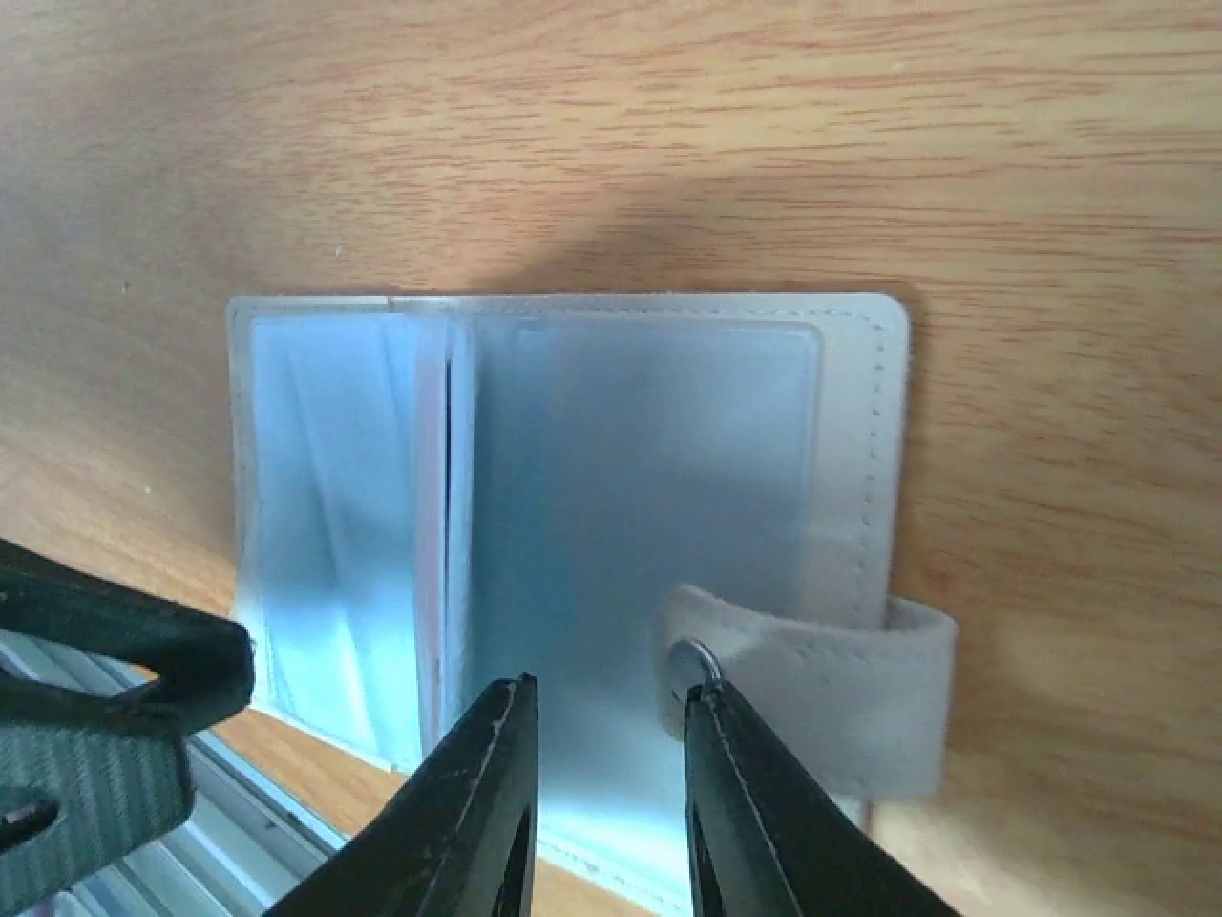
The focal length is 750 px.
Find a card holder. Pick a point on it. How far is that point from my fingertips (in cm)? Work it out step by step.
Where the fingertips would meet: at (610, 719), depth ≈ 9.5 cm
Card holder: at (669, 467), depth ≈ 11.8 cm
Forward = object depth − fingertip depth = 11.8 − 9.5 = 2.3 cm
Right of the fingertips ≈ 0.9 cm
Down from the fingertips ≈ -3.2 cm
Total distance = √(forward² + right² + down²) = √(2.3² + 0.9² + (-3.2)²) = 4.0 cm
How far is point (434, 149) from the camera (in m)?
0.144
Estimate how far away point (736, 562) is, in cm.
11.3
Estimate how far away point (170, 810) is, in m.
0.103
